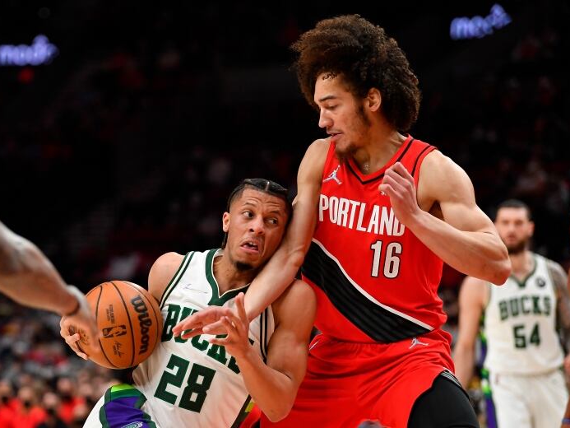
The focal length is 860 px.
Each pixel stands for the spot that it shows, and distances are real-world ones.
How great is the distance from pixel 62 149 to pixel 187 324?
1543 centimetres

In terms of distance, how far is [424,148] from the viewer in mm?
4300

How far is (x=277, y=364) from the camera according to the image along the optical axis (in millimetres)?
4047

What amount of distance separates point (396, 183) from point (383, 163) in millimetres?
518

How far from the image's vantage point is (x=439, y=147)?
544 inches

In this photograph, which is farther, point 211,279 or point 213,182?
point 213,182

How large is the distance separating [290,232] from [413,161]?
707 mm

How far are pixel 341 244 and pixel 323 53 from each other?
3.28 ft

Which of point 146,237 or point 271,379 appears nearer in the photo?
point 271,379

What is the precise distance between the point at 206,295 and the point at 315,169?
870 mm

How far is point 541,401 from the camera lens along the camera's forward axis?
7.01 meters

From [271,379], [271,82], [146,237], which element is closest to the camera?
[271,379]

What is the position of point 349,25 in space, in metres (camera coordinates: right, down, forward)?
(0.34, -0.99, 4.50)

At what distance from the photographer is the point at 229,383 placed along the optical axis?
419 cm

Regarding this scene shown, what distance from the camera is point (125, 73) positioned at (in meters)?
19.8

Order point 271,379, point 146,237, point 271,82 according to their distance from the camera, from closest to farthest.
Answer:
point 271,379 < point 146,237 < point 271,82

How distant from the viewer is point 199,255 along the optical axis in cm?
452

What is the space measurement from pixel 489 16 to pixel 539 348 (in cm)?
1162

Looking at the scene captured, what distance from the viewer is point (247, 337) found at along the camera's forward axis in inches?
151

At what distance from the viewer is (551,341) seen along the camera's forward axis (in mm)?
7097

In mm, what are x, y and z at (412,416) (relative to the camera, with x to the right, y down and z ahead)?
(564, 897, 3793)

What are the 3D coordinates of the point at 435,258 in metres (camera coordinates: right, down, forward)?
(0.75, 0.22, 4.26)

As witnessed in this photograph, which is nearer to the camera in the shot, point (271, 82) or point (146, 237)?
point (146, 237)
